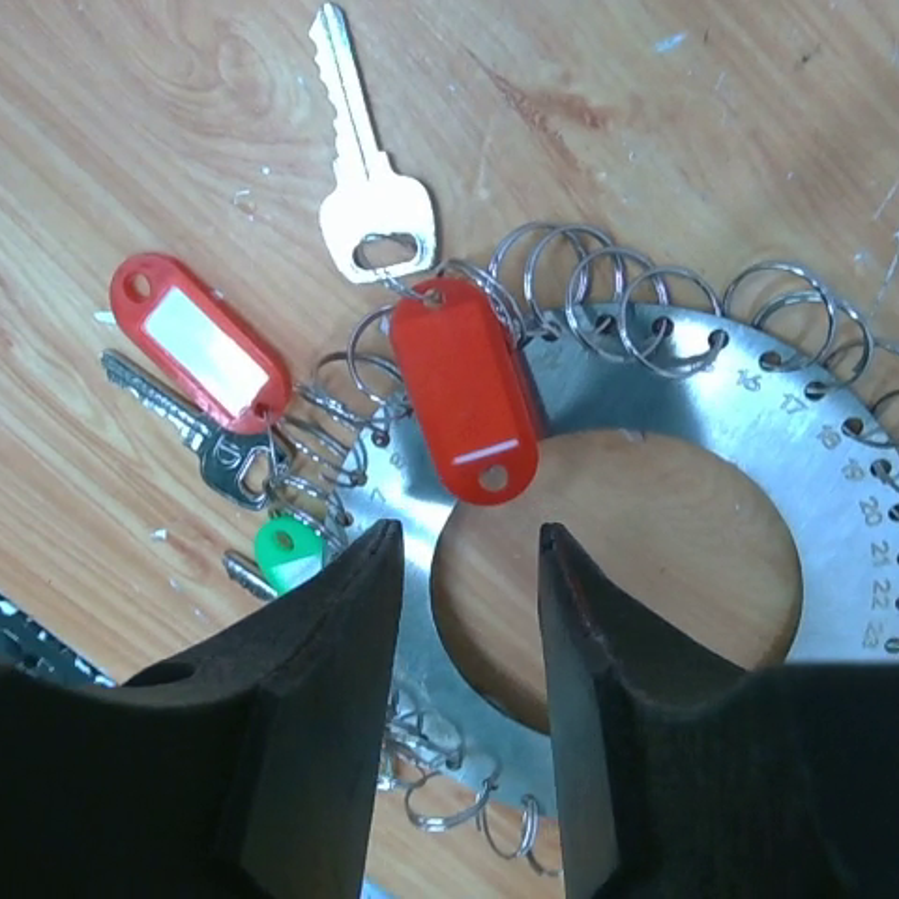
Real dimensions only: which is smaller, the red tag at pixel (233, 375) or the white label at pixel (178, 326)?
The white label.

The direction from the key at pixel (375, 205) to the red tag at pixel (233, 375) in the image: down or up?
Down.

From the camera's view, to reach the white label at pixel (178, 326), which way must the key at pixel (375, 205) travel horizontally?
Left.

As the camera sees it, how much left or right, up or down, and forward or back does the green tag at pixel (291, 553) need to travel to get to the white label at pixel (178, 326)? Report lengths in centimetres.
Left: 2.2 cm; up: 5.4 cm; back: 1.5 cm.

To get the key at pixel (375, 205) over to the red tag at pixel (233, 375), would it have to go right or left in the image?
Left.

